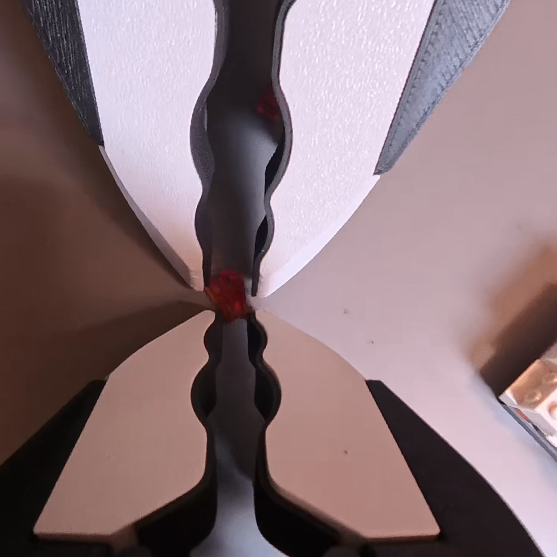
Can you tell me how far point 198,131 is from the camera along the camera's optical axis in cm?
10.5

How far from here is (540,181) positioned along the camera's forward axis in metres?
0.164

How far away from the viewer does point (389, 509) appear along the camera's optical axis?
0.064 metres

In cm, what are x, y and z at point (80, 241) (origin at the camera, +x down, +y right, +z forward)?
(-1.2, -7.3, 14.5)

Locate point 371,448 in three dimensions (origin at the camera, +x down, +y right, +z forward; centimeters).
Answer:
(3.4, 1.8, 7.6)

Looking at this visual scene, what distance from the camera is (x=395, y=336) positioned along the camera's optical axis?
150 millimetres

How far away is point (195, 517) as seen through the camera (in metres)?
0.064

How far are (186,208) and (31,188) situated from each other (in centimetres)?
7.7

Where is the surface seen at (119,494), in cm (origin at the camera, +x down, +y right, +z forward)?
(3.7, -2.7, 6.2)

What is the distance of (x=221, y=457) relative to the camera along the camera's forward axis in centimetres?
13.7

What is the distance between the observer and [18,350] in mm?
136

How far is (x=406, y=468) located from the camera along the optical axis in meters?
0.072

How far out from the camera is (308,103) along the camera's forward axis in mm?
95
